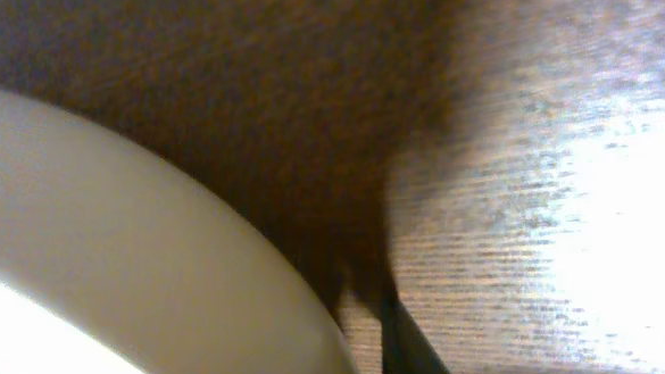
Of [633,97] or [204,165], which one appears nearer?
[633,97]

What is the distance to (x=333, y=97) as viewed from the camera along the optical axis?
6.9cm

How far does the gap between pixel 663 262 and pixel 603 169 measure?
2.4cm

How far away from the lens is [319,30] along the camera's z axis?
6.3 cm

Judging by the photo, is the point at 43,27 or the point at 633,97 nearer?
the point at 633,97

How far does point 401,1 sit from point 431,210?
4.1cm

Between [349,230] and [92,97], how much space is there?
2.65 inches

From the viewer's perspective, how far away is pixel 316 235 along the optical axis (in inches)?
3.53

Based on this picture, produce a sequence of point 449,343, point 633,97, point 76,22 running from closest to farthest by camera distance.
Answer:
1. point 633,97
2. point 76,22
3. point 449,343

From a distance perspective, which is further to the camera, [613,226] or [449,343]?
[449,343]

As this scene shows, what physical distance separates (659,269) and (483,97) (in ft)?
0.161

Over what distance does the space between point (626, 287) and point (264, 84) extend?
0.273 feet

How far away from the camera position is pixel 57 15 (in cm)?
7.6

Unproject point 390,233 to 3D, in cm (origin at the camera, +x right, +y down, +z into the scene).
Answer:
(1.3, 1.0, 8.3)

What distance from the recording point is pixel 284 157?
0.261ft

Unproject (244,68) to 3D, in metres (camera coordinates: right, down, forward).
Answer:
(-0.017, -0.023, 0.071)

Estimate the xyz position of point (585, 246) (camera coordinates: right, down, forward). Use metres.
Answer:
(0.050, 0.012, 0.072)

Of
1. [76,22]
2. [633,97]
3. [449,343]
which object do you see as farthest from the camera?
[449,343]

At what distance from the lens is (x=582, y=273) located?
0.075 m

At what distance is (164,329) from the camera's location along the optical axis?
45mm

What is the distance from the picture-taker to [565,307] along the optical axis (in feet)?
0.265

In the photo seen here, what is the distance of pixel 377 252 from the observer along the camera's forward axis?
0.286ft

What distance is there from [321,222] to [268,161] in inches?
0.73
